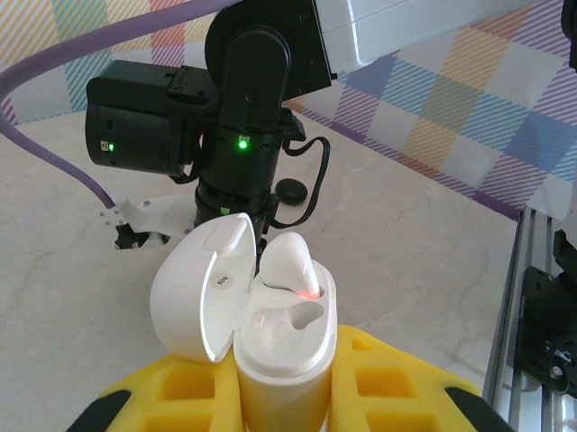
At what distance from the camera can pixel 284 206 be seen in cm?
51.8

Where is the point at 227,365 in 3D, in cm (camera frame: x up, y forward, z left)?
(-2.9, 6.8, 1.1)

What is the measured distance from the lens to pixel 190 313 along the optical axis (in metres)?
0.061

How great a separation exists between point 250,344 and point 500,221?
681 millimetres

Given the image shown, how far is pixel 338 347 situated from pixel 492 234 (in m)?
0.614

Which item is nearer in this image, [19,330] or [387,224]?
[19,330]

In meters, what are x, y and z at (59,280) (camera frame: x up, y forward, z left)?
(-0.063, 0.349, 0.222)

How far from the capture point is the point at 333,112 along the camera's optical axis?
33.02 inches

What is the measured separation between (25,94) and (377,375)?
670mm

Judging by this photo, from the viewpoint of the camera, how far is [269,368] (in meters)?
0.064

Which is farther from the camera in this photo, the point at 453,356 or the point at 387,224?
the point at 387,224

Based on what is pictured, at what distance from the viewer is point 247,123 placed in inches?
8.27

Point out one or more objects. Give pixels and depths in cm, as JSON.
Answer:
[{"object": "charging case", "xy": [270, 359], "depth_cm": 6.6}]

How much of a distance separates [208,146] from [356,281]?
27.3 centimetres

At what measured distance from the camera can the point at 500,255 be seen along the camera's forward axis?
0.546 m

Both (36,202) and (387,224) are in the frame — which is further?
(387,224)

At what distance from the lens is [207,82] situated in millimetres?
229

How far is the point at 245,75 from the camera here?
18.8cm
